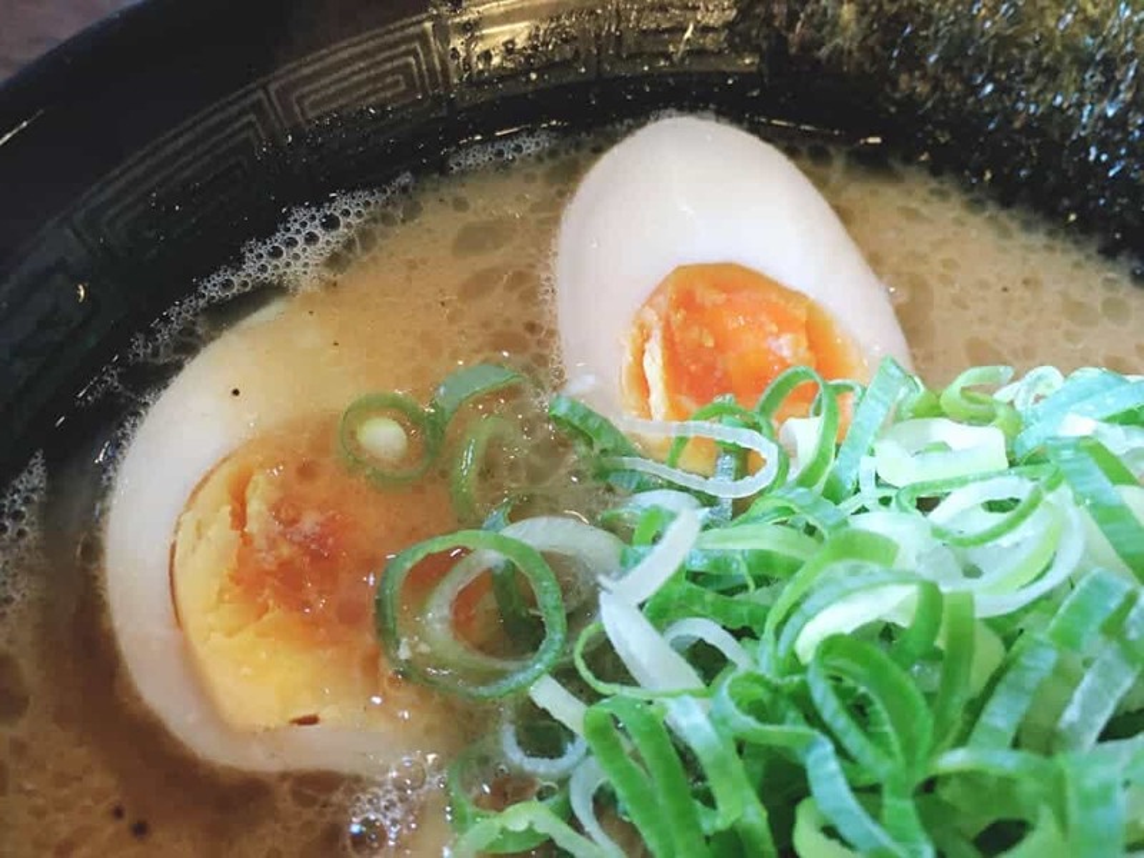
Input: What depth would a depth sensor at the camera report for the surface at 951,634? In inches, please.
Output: 5.6 inches.
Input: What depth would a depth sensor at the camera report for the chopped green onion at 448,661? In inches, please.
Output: 6.7 inches.
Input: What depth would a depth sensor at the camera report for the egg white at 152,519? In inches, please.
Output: 7.1 inches.
